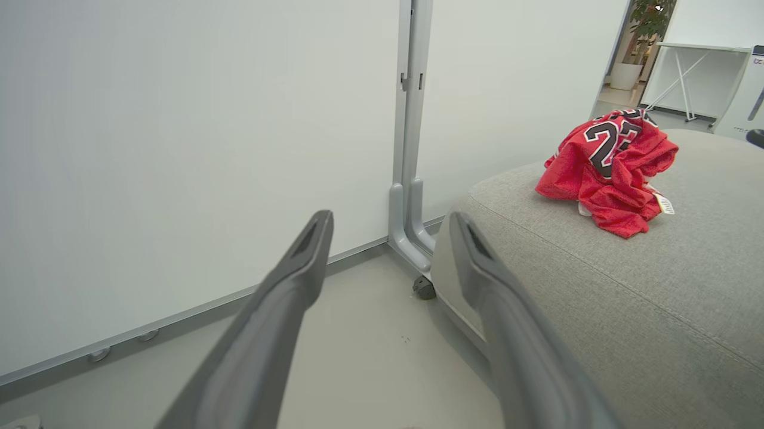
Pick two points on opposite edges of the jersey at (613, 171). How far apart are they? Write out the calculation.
Physical size: about 15.6 cm
Opposite edges: (589, 216), (646, 114)
Size in pixels = sqrt((646 - 589)^2 + (216 - 114)^2) = 117 px
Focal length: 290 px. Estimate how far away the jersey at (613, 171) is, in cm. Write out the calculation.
Depth = focal length * physical size / size in pixels = 290 * 15.6 / 117 = 38.7 cm
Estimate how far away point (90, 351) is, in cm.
49.7
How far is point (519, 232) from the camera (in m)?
0.43
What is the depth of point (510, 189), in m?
0.50
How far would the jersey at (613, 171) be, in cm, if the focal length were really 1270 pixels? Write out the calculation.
Depth = focal length * physical size / size in pixels = 1270 * 15.6 / 117 = 169.3 cm
